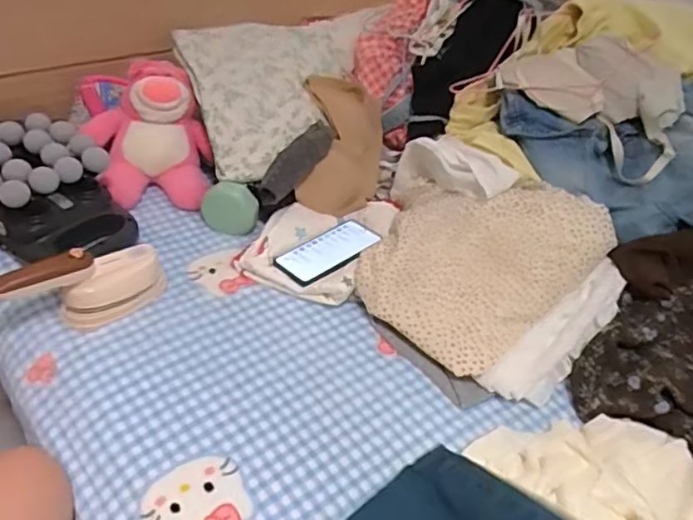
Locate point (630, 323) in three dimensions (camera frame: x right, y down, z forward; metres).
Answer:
(0.368, 0.082, 0.776)

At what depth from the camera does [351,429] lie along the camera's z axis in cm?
68.5

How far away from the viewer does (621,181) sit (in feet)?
2.995

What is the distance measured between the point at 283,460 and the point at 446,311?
10.75 inches

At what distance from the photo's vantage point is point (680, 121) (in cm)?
94.5

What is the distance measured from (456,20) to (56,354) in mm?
889

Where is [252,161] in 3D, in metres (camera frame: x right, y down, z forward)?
(-0.145, -0.151, 0.918)

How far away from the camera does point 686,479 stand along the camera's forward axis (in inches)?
26.39

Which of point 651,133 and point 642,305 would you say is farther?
point 651,133

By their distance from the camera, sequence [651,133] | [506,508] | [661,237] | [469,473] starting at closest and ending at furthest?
[506,508], [469,473], [661,237], [651,133]

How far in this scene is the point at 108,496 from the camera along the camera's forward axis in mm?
606

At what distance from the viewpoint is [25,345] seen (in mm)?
727

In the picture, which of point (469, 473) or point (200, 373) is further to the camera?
point (200, 373)

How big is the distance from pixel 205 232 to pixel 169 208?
0.077 meters

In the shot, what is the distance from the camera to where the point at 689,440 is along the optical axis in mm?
693

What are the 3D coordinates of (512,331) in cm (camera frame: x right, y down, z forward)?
(20.5, 8.8, 74.1)

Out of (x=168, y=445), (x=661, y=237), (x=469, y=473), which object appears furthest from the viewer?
(x=661, y=237)

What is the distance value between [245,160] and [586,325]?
538 mm

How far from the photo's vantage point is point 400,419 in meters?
0.710

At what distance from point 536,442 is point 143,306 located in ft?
1.698

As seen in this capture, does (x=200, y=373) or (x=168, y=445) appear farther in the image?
(x=200, y=373)

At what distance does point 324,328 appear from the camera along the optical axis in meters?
0.800

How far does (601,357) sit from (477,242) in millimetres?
213
